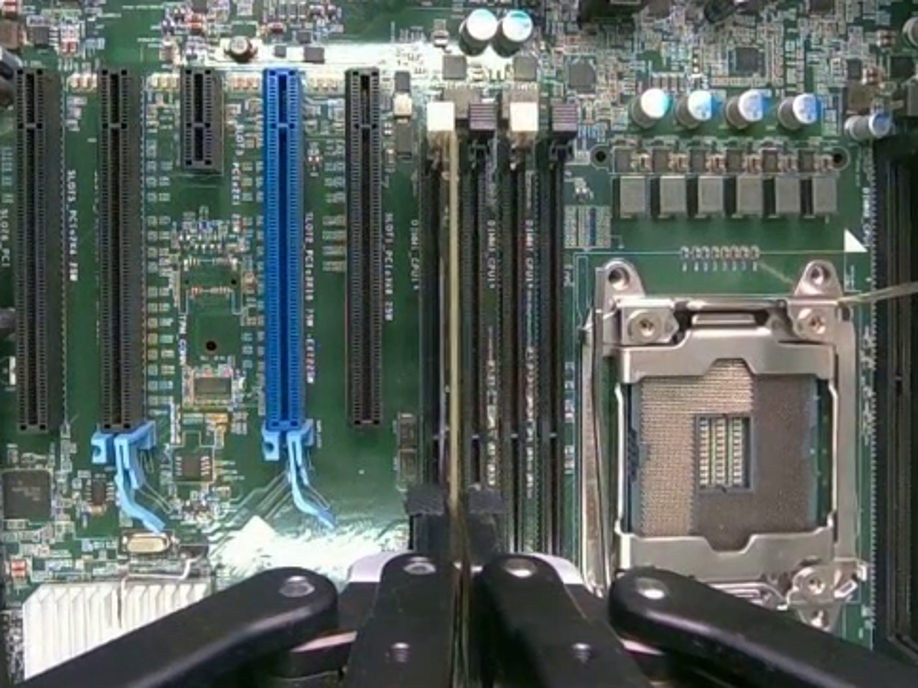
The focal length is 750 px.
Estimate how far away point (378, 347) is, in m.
0.19
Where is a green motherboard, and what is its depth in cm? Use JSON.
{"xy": [222, 268], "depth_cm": 19.2}
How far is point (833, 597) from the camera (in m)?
0.20
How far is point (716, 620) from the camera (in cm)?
9.4
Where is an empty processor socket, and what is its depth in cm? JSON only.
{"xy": [723, 448], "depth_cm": 19.8}
